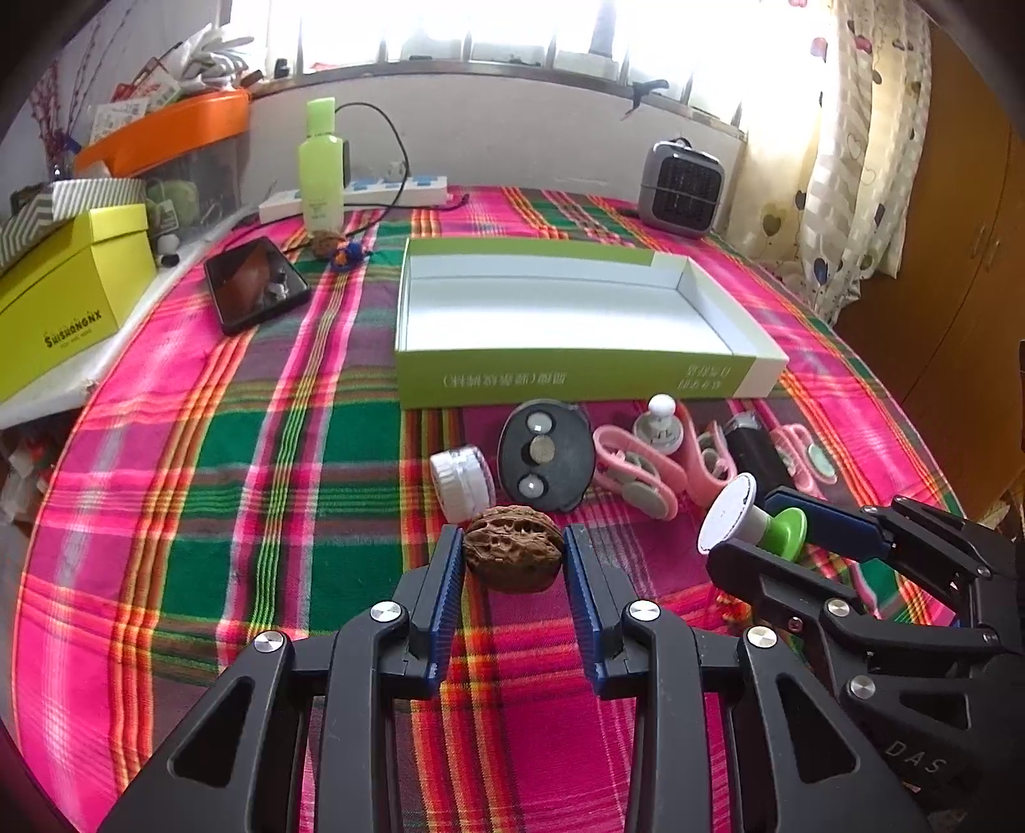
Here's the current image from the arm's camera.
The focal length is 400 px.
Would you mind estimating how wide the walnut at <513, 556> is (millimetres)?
around 28 millimetres
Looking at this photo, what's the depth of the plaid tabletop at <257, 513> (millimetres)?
around 144 millimetres
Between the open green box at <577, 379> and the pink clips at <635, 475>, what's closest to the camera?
the pink clips
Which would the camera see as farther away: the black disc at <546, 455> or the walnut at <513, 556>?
the black disc
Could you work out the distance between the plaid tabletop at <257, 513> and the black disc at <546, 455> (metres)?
around 0.128 metres
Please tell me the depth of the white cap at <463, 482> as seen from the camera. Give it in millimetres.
around 139 millimetres
